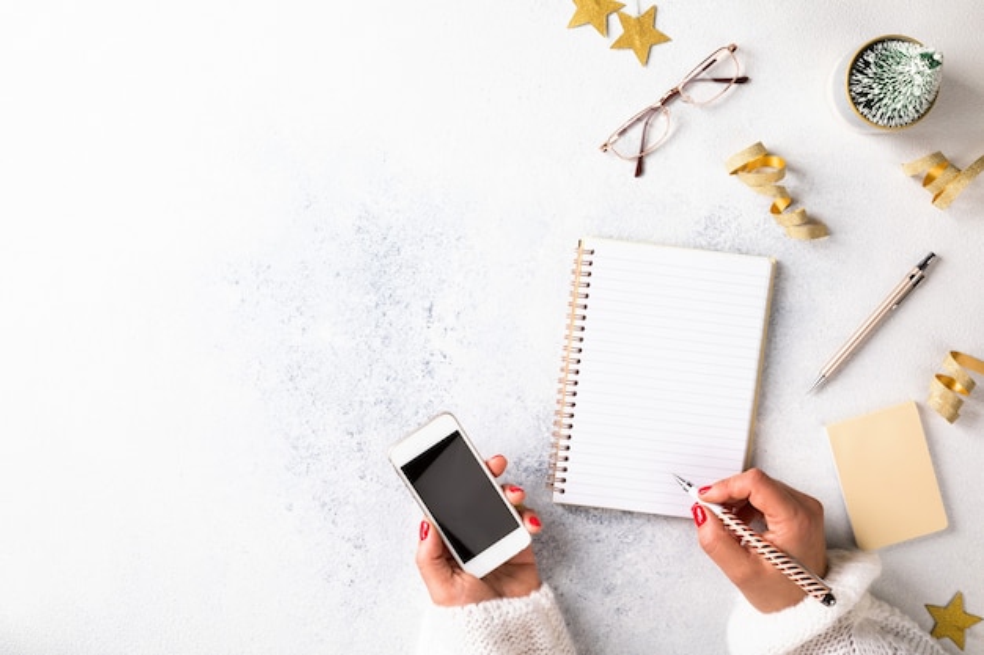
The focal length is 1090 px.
Q: Find the true width of the gold pen at (766,550).
A: 11 mm
Q: In the real world, how long is the yellow sticky note?
a: 159 mm b: 104 mm
A: b: 104 mm
Q: Set the gripper width for the smartphone at (459,495): how wide is it?
a: 29 mm b: 58 mm c: 237 mm d: 118 mm
A: b: 58 mm
